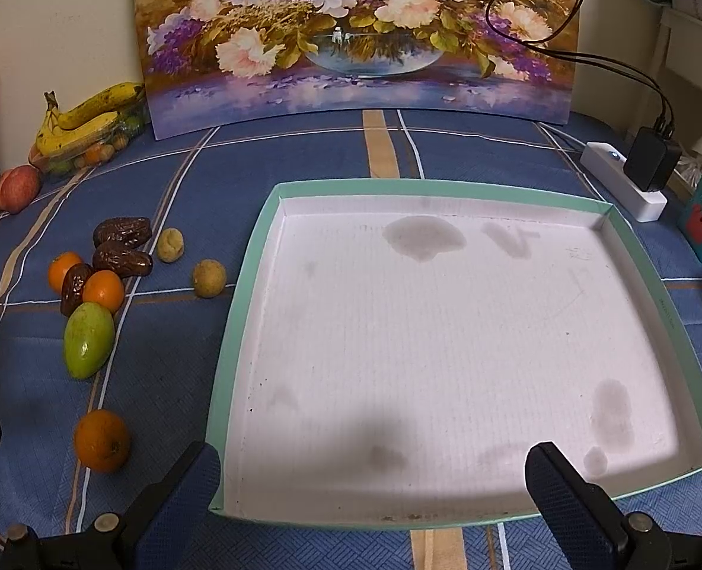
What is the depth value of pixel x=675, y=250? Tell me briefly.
That's 26.4cm.
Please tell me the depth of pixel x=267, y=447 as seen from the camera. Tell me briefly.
Maybe 16.9cm.
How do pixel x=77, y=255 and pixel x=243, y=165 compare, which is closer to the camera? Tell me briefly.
Pretty sure it's pixel x=77, y=255.
